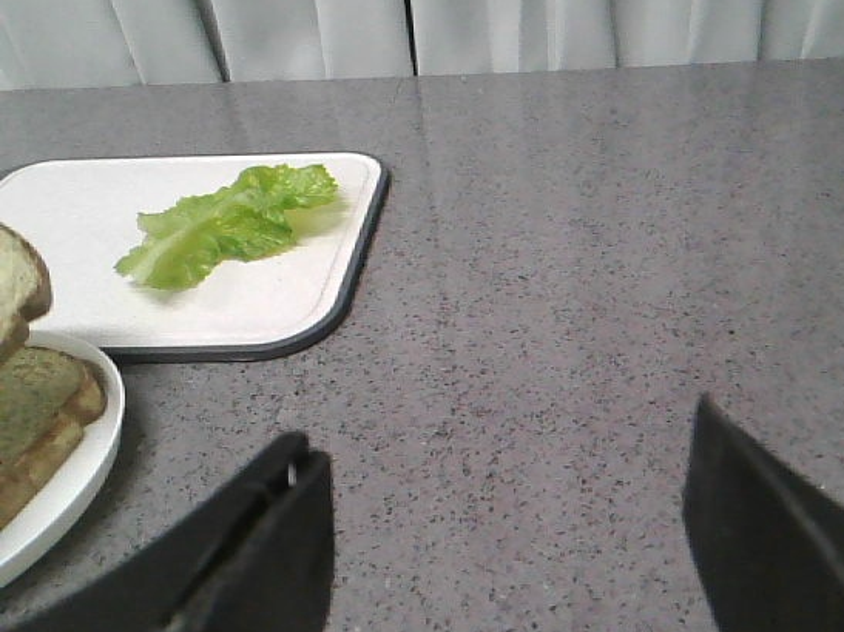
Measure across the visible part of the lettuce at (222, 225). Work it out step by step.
Real size ≈ 14.9 cm
Edges: (115, 269), (334, 181)
Size in pixels = √((334 − 115)² + (269 − 181)²) = 236 px
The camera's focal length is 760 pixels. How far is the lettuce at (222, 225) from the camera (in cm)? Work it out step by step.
Depth = focal length × real size ÷ size in pixels = 760 × 14.9 ÷ 236 = 48.0 cm
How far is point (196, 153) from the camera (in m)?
0.644
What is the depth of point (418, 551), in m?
0.313
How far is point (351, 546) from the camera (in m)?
0.316
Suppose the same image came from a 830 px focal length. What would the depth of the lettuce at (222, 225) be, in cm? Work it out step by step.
Depth = focal length × real size ÷ size in pixels = 830 × 14.9 ÷ 236 = 52.4 cm
